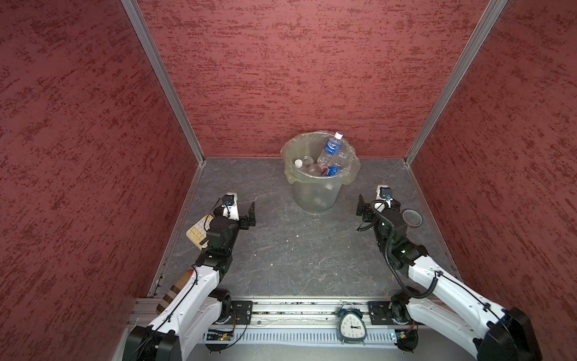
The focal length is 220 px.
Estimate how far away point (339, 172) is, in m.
0.801
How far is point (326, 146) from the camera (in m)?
0.908
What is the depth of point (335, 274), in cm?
84.6
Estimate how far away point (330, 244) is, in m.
0.923
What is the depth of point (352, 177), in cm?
89.9
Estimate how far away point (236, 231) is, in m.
0.713
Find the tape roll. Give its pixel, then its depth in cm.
(411, 218), 100.3 cm
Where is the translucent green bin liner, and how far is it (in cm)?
(317, 155), 97.0 cm
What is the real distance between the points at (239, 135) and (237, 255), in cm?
60.4
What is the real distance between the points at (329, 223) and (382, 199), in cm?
37.3
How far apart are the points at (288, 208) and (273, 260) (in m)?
0.251
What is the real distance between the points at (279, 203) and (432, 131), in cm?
83.1
